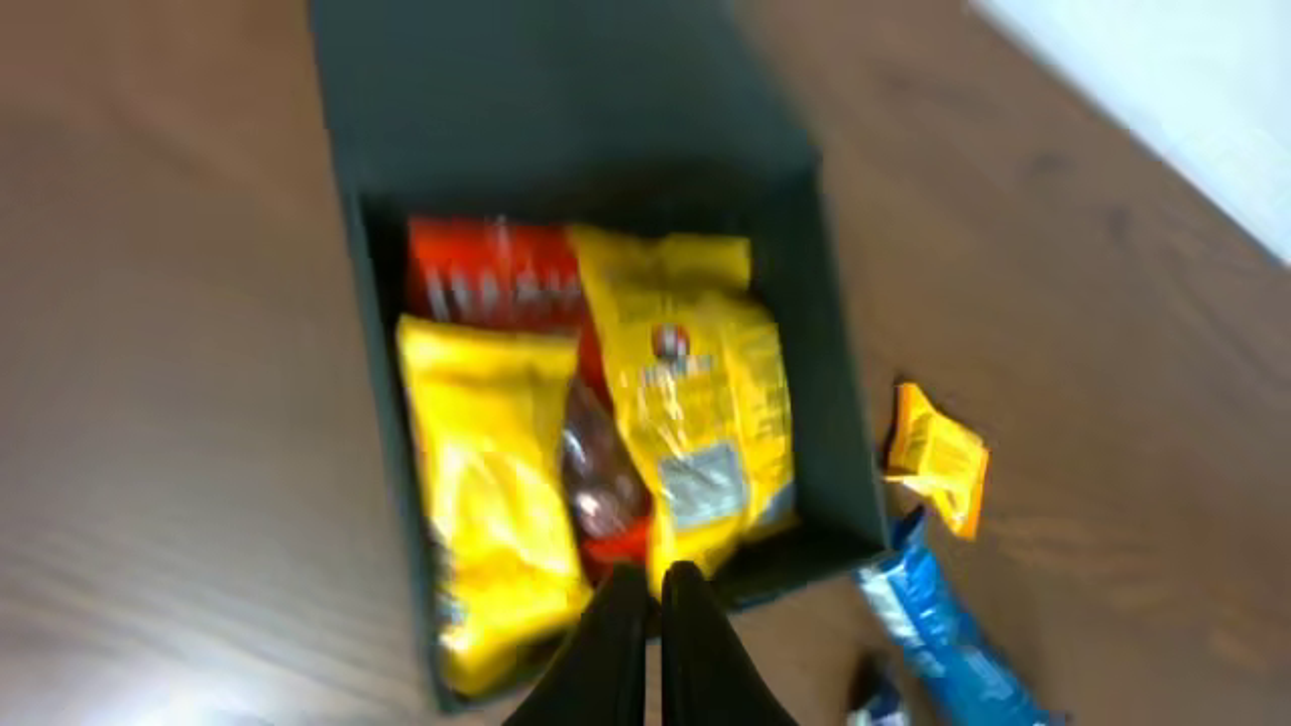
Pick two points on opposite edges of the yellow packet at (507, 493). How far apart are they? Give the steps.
Real size: about 11.6 cm
Edges: (485, 334), (529, 642)
Apparent size = sqrt((529 - 485)^2 + (642 - 334)^2) = 311 px
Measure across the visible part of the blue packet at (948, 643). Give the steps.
Real size: about 4.3 cm
Edges: (913, 667), (977, 624)
Apparent size = sqrt((977 - 913)^2 + (667 - 624)^2) = 77 px
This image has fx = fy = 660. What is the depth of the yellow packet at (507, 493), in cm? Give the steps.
Depth = focal length * real size / apparent size = 660 * 11.6 / 311 = 24.6 cm
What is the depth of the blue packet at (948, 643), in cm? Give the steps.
Depth = focal length * real size / apparent size = 660 * 4.3 / 77 = 36.9 cm
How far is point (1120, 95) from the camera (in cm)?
49.7
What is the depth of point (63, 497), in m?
0.246
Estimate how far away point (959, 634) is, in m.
0.357
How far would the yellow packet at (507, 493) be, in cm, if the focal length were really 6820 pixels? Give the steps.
Depth = focal length * real size / apparent size = 6820 * 11.6 / 311 = 254.4 cm
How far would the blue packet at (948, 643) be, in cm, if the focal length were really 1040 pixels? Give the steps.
Depth = focal length * real size / apparent size = 1040 * 4.3 / 77 = 58.1 cm
